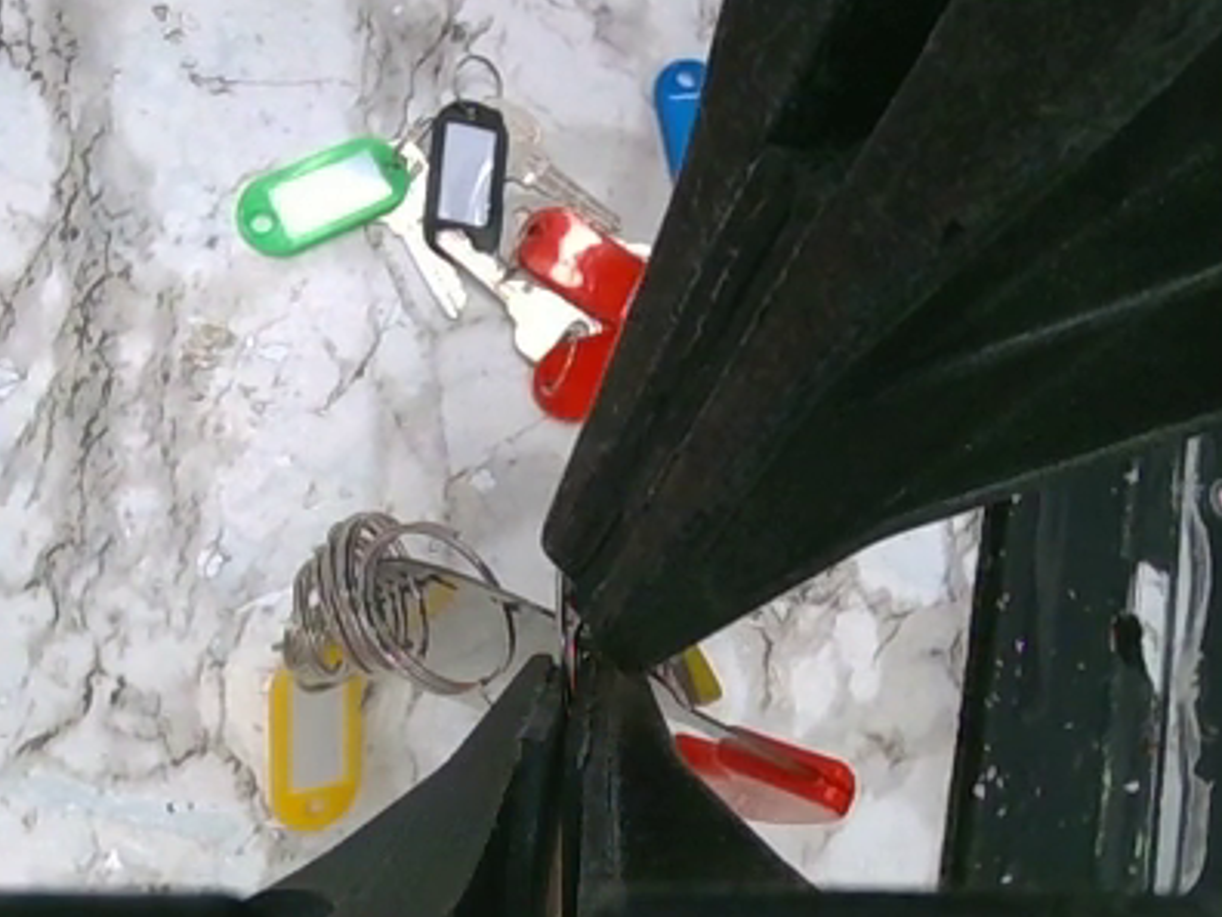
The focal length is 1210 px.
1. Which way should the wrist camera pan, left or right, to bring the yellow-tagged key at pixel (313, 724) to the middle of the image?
left
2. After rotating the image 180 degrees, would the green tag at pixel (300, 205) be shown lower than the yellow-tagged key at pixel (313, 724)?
yes
